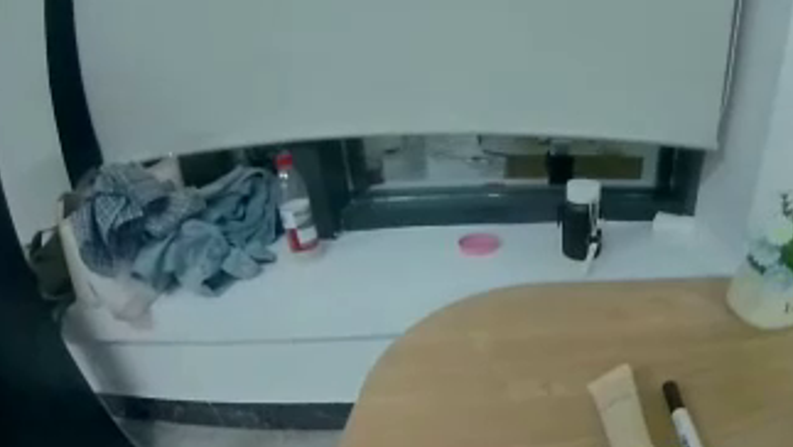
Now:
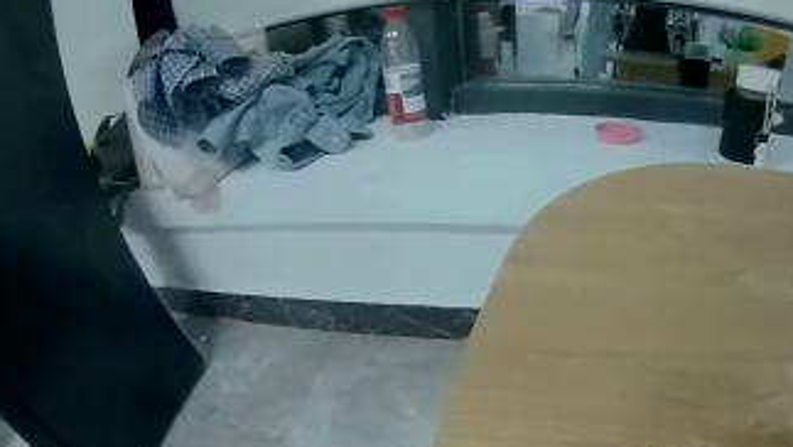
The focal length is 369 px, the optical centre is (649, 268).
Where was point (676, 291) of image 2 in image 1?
[460, 402]
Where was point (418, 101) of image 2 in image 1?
[310, 232]
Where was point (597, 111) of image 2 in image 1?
[464, 220]
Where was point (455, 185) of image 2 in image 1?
[344, 307]
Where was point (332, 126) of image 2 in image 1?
[242, 257]
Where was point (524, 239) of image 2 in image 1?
[374, 373]
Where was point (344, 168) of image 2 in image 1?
[255, 291]
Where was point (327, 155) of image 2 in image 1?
[239, 281]
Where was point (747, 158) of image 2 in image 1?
[583, 255]
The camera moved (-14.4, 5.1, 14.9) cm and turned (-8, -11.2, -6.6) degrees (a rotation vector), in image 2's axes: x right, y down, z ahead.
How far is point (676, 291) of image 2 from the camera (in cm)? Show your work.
Match in image 1: (460, 402)
Lens distortion: too large to triangulate
Estimated depth ≈ 22.5 cm
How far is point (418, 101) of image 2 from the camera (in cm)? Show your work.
Match in image 1: (310, 232)
Lens distortion: too large to triangulate
Estimated depth ≈ 54.0 cm
